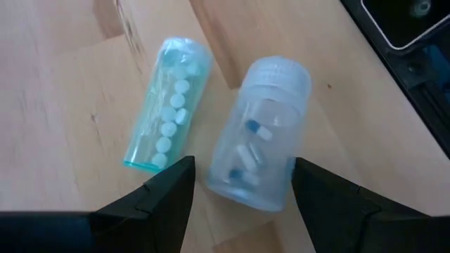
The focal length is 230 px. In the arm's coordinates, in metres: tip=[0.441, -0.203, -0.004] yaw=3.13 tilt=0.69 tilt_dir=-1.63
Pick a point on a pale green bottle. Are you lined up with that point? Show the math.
Pale green bottle: at (167, 105)
Spot straight below the gripper: (247, 167)
Offset right in the picture ~ -0.039 m
Offset up in the picture ~ 0.029 m
Picture right, in the arm's axes = (cos(yaw), sin(yaw)) = (cos(3.13), sin(3.13)) = (-1.000, 0.012)
Picture up, in the arm's axes = (-sin(yaw), cos(yaw)) = (-0.012, -1.000)
Move = offset right * picture right + offset up * picture up = -0.039 * (-1.000, 0.012) + 0.029 * (-0.012, -1.000) = (0.039, -0.029) m
New position = tip + move = (0.441, -0.203) + (0.039, -0.029) = (0.480, -0.232) m
Distance to move = sqrt(0.039**2 + (-0.029)**2) = 0.049 m
Lined up (within 0.02 m)? 0.049 >= 0.02, so no
